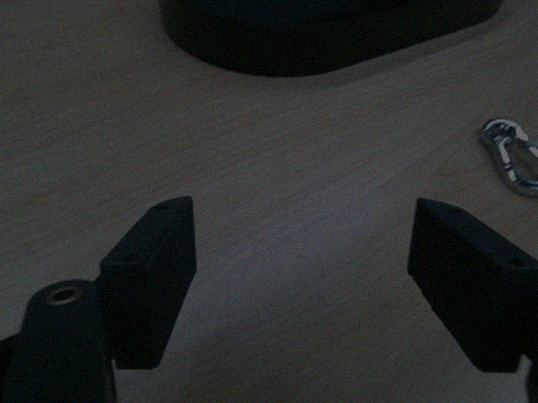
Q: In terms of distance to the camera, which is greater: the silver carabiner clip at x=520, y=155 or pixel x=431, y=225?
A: The silver carabiner clip at x=520, y=155
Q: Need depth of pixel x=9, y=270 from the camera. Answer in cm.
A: 12.9 centimeters
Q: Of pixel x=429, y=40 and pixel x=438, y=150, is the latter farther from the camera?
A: No
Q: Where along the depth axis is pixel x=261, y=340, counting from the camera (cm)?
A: 12.0 centimeters
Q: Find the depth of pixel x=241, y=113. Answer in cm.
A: 19.2 centimeters
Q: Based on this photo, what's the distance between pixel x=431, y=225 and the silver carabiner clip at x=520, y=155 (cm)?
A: 13.4 centimeters
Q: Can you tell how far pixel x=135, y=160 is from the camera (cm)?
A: 16.6 centimeters
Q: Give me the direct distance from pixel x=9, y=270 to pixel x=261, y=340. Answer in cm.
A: 9.3 centimeters
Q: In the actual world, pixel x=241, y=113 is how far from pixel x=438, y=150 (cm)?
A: 10.2 centimeters
